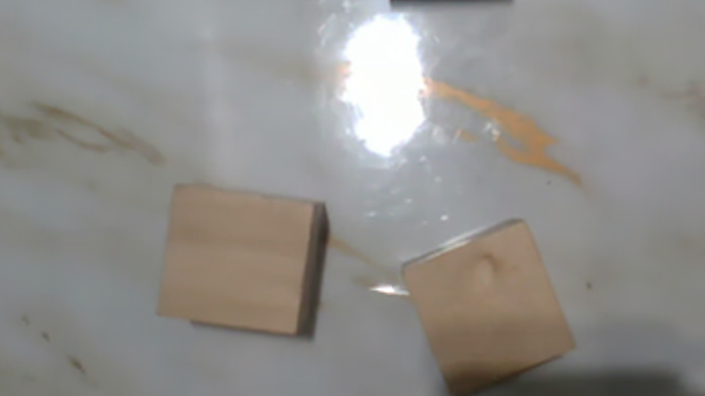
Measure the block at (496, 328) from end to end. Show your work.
Physical span: about 5.2 cm
Edge pixels: (461, 241), (515, 375)
Span in pixels = sqrt((515 - 461)^2 + (375 - 241)^2) = 144 px
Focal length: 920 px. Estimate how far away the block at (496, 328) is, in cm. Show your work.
Distance from the camera = focal length * physical span / span in pixels = 920 * 5.2 / 144 = 33.2 cm
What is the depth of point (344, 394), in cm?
37.8
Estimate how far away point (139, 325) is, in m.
0.38
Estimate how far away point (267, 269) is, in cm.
32.7
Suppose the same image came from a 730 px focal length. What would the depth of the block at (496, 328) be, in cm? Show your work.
Distance from the camera = focal length * physical span / span in pixels = 730 * 5.2 / 144 = 26.4 cm
